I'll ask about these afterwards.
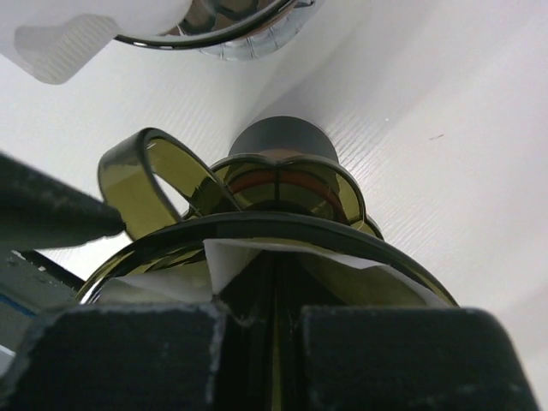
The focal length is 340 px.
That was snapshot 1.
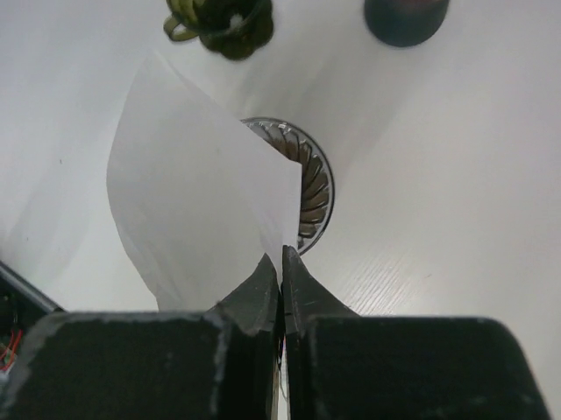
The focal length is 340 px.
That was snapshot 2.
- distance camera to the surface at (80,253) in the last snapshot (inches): 17.8
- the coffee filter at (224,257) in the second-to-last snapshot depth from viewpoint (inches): 3.3
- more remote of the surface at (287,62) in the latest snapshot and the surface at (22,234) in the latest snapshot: surface at (22,234) in the latest snapshot
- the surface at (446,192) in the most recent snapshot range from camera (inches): 15.2
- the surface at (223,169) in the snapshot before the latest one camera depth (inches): 5.8
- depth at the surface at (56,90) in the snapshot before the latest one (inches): 10.1
